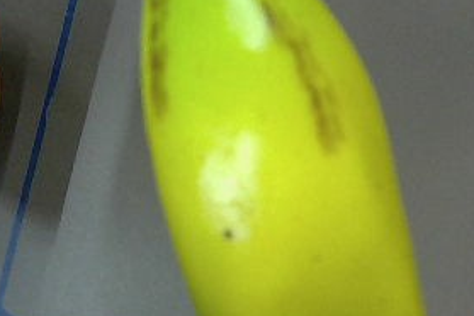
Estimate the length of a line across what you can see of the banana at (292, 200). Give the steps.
Actual size ≈ 3.7 cm
Opposite edges: (171, 228), (396, 178)
Size in pixels = sqrt((396 - 171)^2 + (228 - 178)^2) = 230 px
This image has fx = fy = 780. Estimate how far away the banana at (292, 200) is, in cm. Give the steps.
Distance from the camera = focal length * actual size / size in pixels = 780 * 3.7 / 230 = 12.5 cm
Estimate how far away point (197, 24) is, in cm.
11.9
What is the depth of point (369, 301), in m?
0.119
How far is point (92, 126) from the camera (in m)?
0.614
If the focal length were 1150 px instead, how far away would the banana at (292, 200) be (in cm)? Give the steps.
Distance from the camera = focal length * actual size / size in pixels = 1150 * 3.7 / 230 = 18.5 cm
